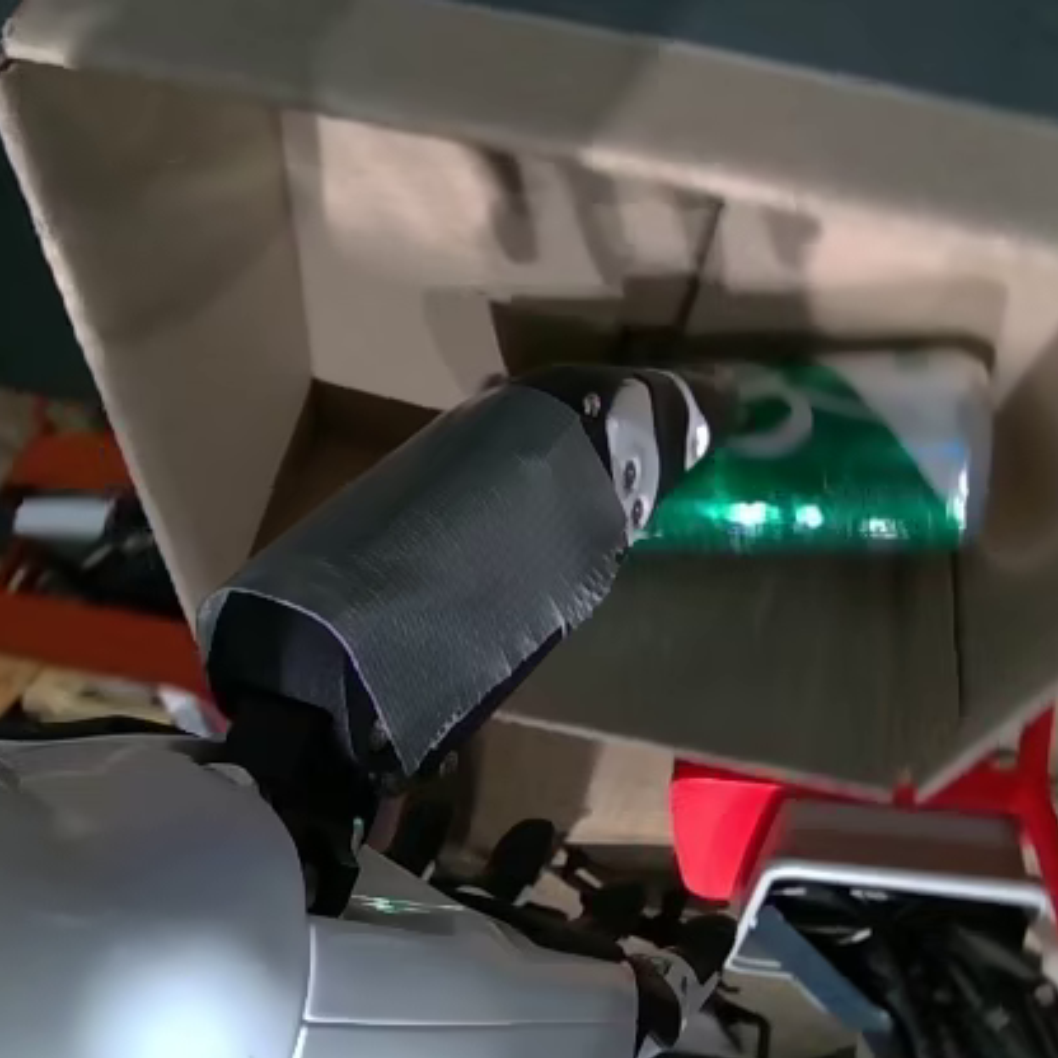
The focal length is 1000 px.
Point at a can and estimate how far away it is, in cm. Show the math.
Location: (820, 459)
Edge pixels: (815, 359), (815, 550)
Size in pixels = 550 − 359 = 191 px
Real size ≈ 4.9 cm
Distance from the camera = focal length × real size / size in pixels = 1000 × 4.9 / 191 = 25.7 cm
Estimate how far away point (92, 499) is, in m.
1.374
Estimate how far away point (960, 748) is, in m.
0.260
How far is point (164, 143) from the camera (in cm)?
19.5
